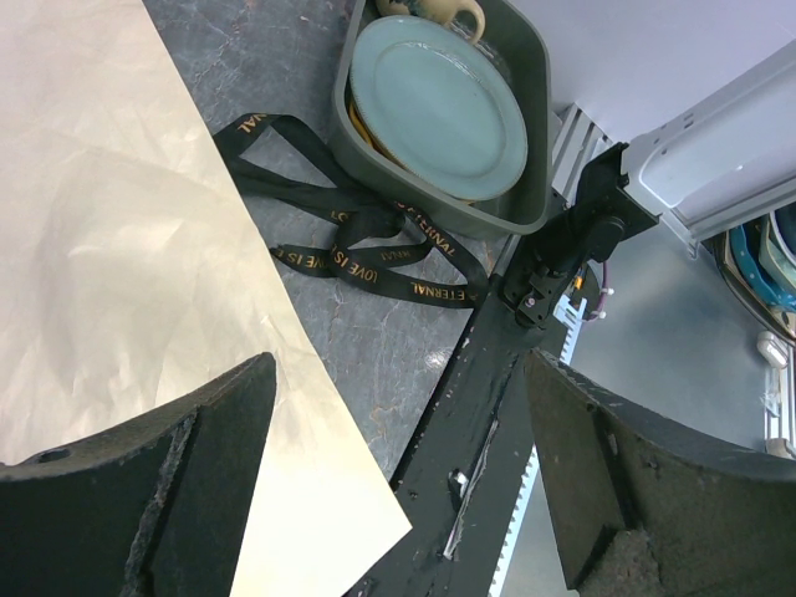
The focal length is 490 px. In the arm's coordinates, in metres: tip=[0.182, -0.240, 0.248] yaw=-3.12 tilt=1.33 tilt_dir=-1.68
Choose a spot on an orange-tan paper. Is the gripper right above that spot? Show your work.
Orange-tan paper: at (142, 286)
Spot straight below the gripper: (238, 449)
Offset right in the image ~ -0.082 m
Offset up in the image ~ 0.105 m
Image right, in the arm's axes = (cos(yaw), sin(yaw)) = (cos(-3.12), sin(-3.12)) = (-1.000, -0.022)
Image up, in the arm's axes = (-sin(yaw), cos(yaw)) = (0.022, -1.000)
Move = offset right * image right + offset up * image up = -0.082 * (-1.000, -0.022) + 0.105 * (0.022, -1.000) = (0.084, -0.103) m
Goal = tip + move = (0.182, -0.240) + (0.084, -0.103) = (0.266, -0.343) m
Distance to move = sqrt(0.084**2 + (-0.103)**2) = 0.133 m
Lined up (within 0.02 m)? 0.133 >= 0.02, so no
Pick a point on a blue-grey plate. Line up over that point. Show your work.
Blue-grey plate: at (432, 98)
Spot straight below the gripper: (238, 449)
Offset right in the image ~ 0.146 m
Offset up in the image ~ 0.367 m
Image right, in the arm's axes = (cos(yaw), sin(yaw)) = (cos(-3.12), sin(-3.12)) = (-1.000, -0.022)
Image up, in the arm's axes = (-sin(yaw), cos(yaw)) = (0.022, -1.000)
Move = offset right * image right + offset up * image up = 0.146 * (-1.000, -0.022) + 0.367 * (0.022, -1.000) = (-0.138, -0.370) m
Goal = tip + move = (0.182, -0.240) + (-0.138, -0.370) = (0.044, -0.610) m
Distance to move = sqrt((-0.138)**2 + (-0.370)**2) = 0.395 m
Lined up already (within 0.02 m)? 0.395 >= 0.02, so no
